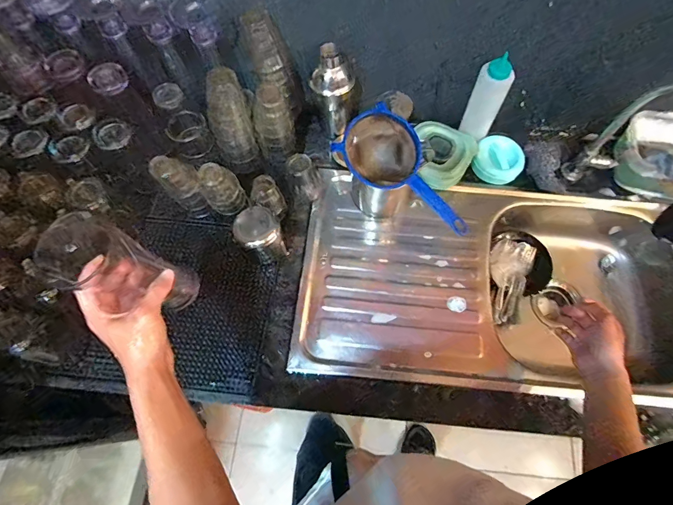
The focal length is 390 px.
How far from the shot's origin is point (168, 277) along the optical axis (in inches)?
17.94

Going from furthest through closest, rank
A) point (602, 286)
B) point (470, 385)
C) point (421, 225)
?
point (602, 286), point (421, 225), point (470, 385)

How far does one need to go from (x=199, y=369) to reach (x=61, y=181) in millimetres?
387

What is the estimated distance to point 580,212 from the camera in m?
0.79

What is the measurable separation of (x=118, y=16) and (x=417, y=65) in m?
0.53

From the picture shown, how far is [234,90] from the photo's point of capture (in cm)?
65.4

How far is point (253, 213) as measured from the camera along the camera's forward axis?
64.7 centimetres

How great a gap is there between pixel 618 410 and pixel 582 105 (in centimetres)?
57.6

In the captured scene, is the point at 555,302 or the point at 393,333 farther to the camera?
the point at 555,302

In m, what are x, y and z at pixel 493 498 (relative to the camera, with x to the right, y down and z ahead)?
(0.170, 0.264, 0.404)

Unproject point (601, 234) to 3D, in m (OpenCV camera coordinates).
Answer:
(0.586, -0.039, 0.812)

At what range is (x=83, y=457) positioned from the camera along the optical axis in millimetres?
1060

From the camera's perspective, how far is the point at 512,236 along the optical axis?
32.41 inches

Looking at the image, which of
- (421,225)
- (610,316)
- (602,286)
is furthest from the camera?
(602,286)

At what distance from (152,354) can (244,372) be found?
243 mm

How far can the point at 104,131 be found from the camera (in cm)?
67.5

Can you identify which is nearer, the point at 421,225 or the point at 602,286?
the point at 421,225

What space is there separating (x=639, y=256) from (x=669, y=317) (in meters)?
0.14

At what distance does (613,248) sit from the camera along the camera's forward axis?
80.9 centimetres

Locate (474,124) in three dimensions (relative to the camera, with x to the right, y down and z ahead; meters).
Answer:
(0.284, -0.261, 0.773)

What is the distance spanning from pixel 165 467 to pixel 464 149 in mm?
703

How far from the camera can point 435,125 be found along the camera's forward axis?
781mm

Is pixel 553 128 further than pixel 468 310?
Yes
